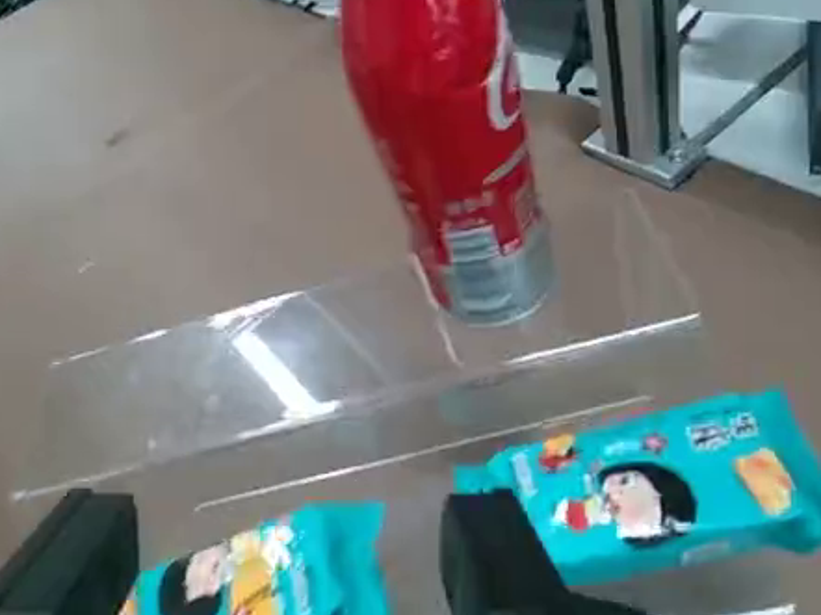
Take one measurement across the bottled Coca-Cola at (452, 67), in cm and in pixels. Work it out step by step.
Real size ≈ 5.1 cm
Edge pixels: (349, 86), (517, 56)
Apparent size = √((517 − 349)² + (86 − 56)²) = 171 px
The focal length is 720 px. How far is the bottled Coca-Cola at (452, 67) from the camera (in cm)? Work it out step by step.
Distance = focal length × real size / apparent size = 720 × 5.1 / 171 = 21.5 cm
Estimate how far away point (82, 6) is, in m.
1.227
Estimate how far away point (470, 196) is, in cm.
23.4
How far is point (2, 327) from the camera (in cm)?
66.0
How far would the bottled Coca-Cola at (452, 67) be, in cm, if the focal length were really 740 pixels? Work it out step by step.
Distance = focal length × real size / apparent size = 740 × 5.1 / 171 = 22.1 cm
